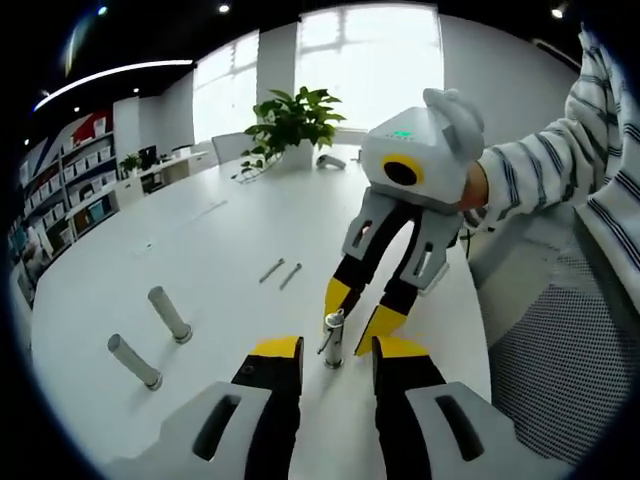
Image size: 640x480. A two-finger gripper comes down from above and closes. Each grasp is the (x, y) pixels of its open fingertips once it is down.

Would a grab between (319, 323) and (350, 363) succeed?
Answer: Yes

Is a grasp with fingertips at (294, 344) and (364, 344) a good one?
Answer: Yes

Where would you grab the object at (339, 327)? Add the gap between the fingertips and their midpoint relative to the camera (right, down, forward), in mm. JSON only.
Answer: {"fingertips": [[313, 327], [351, 362]], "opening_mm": 43, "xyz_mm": [-2, 75, 146]}

